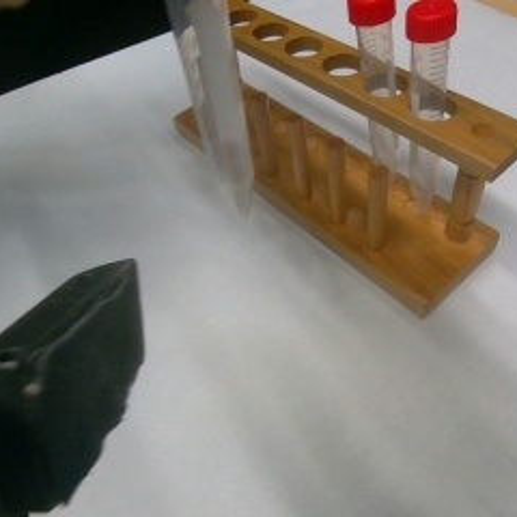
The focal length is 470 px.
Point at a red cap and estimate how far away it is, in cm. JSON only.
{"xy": [431, 24], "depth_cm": 18.8}
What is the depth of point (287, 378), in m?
0.237
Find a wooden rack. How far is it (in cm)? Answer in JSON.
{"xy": [416, 253], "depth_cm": 25.9}
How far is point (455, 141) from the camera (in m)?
0.208
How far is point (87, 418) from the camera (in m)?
0.069
